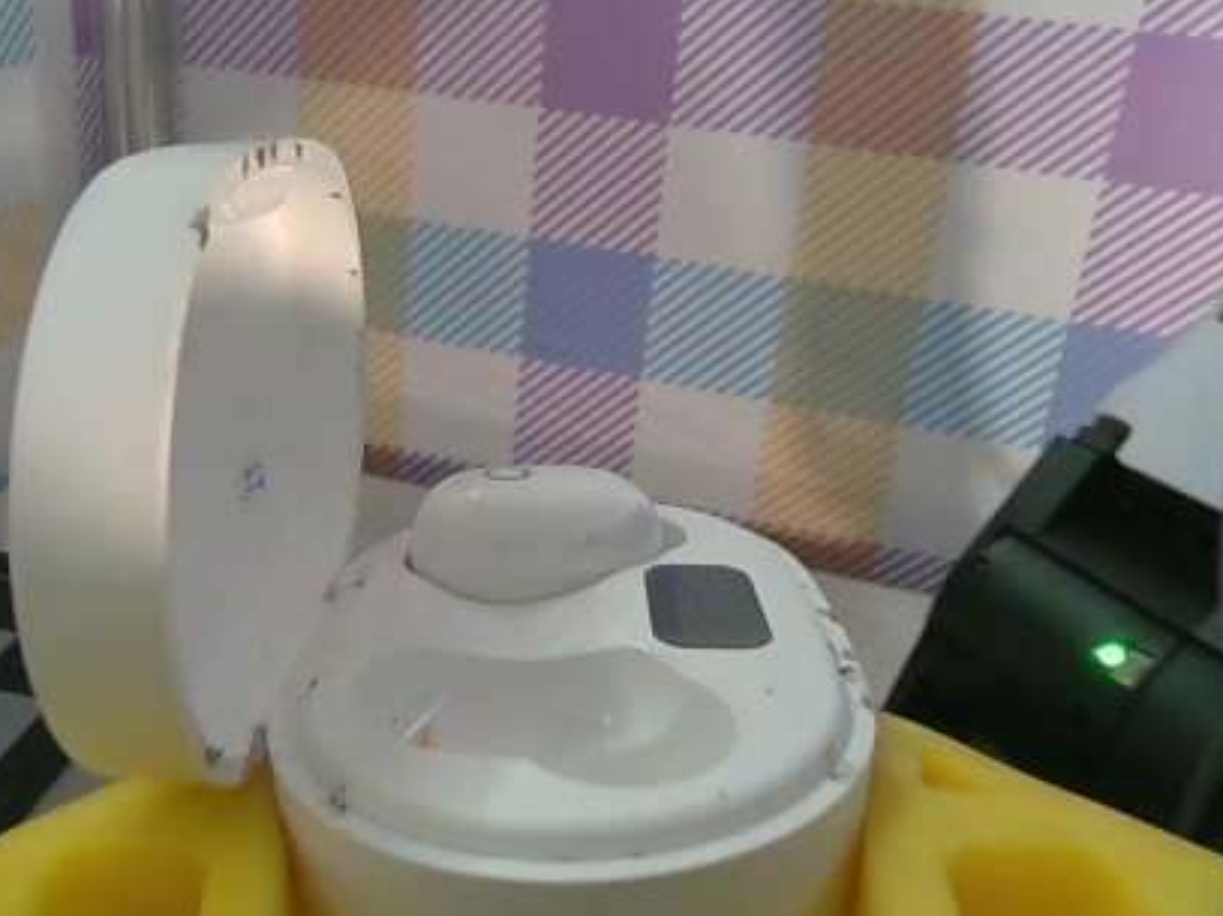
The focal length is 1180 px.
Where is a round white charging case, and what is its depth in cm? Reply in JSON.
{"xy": [563, 725], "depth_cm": 7.0}
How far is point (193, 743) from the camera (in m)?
0.07
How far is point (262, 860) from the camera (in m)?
0.07
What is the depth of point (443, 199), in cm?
81.9
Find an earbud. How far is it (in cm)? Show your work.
Pixel: (503, 536)
Opposite edges: (412, 539), (662, 530)
Apparent size = √((662 - 412)² + (539 - 530)²) = 250 px
True size ≈ 1.9 cm
Depth = focal length · true size / apparent size = 1180 · 1.9 / 250 = 9.0 cm
